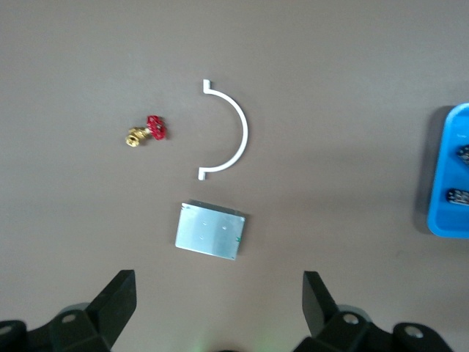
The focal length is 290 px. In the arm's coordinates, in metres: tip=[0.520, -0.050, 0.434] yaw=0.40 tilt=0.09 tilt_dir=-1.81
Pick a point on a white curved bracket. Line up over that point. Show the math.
White curved bracket: pixel (202, 170)
Where the gripper would land: (243, 174)
Gap right in the image ≈ -0.083 m
Gap up in the image ≈ 0.012 m
Image right, in the arm's axes = (cos(yaw), sin(yaw)) = (cos(0.40), sin(0.40)) = (0.921, 0.389)
Image up, in the arm's axes = (-sin(yaw), cos(yaw)) = (-0.389, 0.921)
Move = gap right · image right + gap up · image up = -0.083 · (0.921, 0.389) + 0.012 · (-0.389, 0.921) = (-0.081, -0.021) m
Goal = tip + move = (0.520, -0.050) + (-0.081, -0.021) = (0.439, -0.071) m
Distance to move = √((-0.081)² + (-0.021)²) = 0.084 m
Already lined up (within 0.02 m)? 0.084 ≥ 0.02, so no
